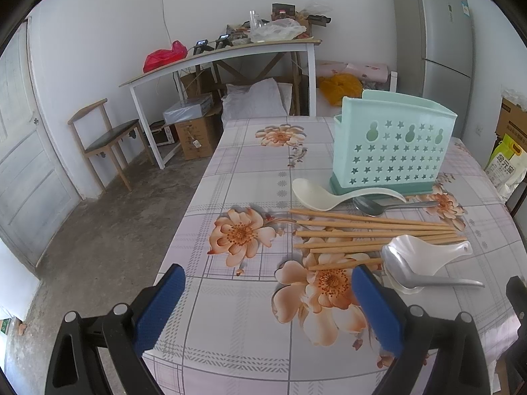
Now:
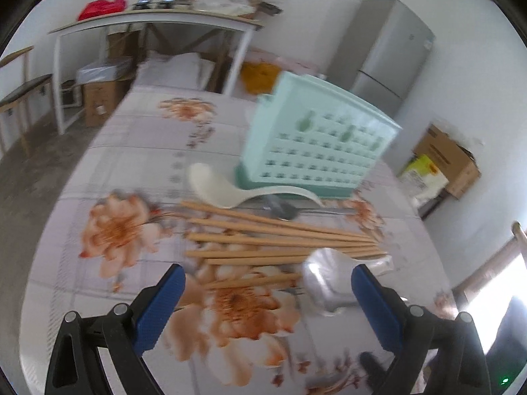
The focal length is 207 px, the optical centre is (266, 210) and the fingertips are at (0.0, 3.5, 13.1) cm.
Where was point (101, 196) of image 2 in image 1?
[222, 211]
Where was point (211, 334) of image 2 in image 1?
[310, 303]
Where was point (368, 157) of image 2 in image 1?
[435, 150]
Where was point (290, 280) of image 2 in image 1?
[377, 264]
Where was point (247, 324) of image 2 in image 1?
[339, 297]
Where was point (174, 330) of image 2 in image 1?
[281, 300]
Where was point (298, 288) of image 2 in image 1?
[383, 270]
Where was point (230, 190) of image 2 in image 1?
[327, 197]
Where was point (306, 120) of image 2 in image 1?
[372, 130]
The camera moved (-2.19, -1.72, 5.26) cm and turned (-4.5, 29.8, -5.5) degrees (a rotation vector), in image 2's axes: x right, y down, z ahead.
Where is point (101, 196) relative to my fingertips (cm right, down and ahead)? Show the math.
Match in image 1: (222, 211)
Lens distortion: too large to triangulate
Estimated depth ≈ 16.6 cm
Right of the camera ≈ -17.4 cm
Down from the camera ≈ -1.6 cm
From the fingertips = (right, down, depth) - fingertips = (-17.4, -1.6, 16.6) - (0.0, 3.5, 13.1) = (-17.4, -5.1, 3.5) cm
Between the fingers? no
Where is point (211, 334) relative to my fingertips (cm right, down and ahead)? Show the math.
Match in image 1: (310, 303)
Lens distortion: too large to triangulate
Estimated depth ≈ 12.7 cm
Right of the camera ≈ -3.9 cm
Down from the camera ≈ 9.0 cm
From the fingertips = (right, down, depth) - fingertips = (-3.9, 9.0, 12.7) - (0.0, 3.5, 13.1) = (-3.9, 5.5, -0.4) cm
Between the fingers? no
